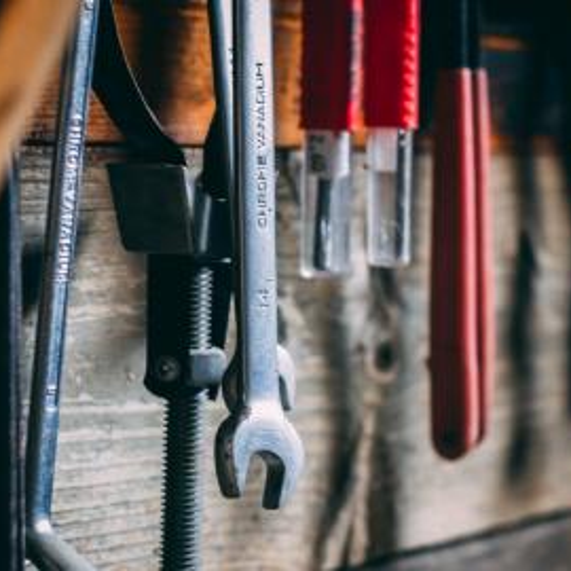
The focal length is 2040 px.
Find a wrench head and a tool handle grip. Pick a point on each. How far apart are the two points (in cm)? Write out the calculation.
Wrench head: at (263, 445), depth: about 58.3 cm
Tool handle grip: at (455, 265), depth: about 66.2 cm
Difference in the image plane: about 7.7 cm
Depth difference = 66.2 - 58.3 = 7.9 cm
Distance = sqrt(difference in the image plane^2 + depth difference^2) = sqrt(7.7^2 + 7.9^2) = 11.0 cm
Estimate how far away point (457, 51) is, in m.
0.651
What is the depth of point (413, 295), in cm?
72.3
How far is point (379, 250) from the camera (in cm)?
65.4
